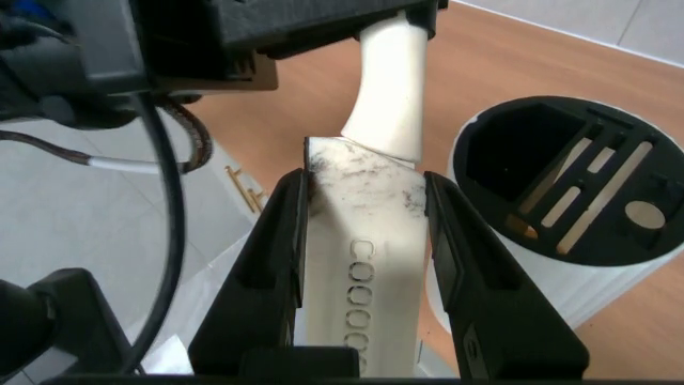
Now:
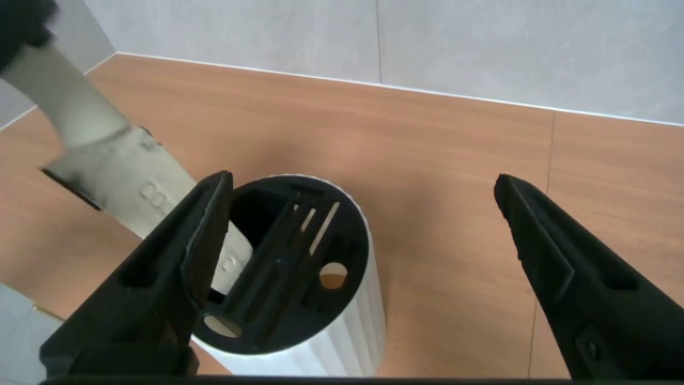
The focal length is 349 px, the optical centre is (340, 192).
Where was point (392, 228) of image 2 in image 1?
hidden
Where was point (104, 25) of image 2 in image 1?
out of view
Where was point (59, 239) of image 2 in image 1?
[256, 120]
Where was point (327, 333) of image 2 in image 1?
[627, 271]
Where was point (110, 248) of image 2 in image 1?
[299, 140]
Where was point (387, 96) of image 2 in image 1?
[620, 60]
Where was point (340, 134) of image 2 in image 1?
[548, 90]
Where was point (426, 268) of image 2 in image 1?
hidden
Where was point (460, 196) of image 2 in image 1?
out of view
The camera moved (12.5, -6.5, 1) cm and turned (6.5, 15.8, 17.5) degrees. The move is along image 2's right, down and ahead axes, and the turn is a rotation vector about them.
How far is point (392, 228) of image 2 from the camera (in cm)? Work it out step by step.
Same point in image 1: hidden, so can't triangulate
Estimated depth ≈ 50.7 cm
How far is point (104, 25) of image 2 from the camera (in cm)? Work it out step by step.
Same point in image 1: out of view, so can't triangulate
Estimated depth ≈ 92.0 cm
